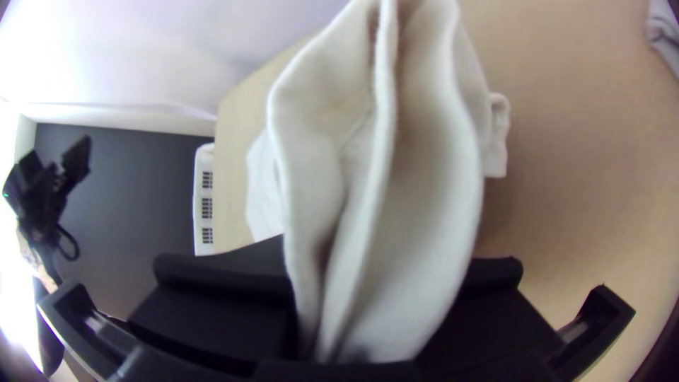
What's the distance from my viewpoint to the surface at column 486, row 18? -> 5.8 in
What's the distance from my viewpoint to the surface at column 535, row 219? -> 4.7 in
What's the distance from my viewpoint to the surface at column 227, row 165? -> 22.3 in
What's the distance from my viewpoint to the surface at column 513, row 97? -> 5.3 in
What's the distance from my viewpoint to the surface at column 198, row 104? -> 34.3 in
What's the distance from my viewpoint to the surface at column 191, row 130? -> 52.4 in
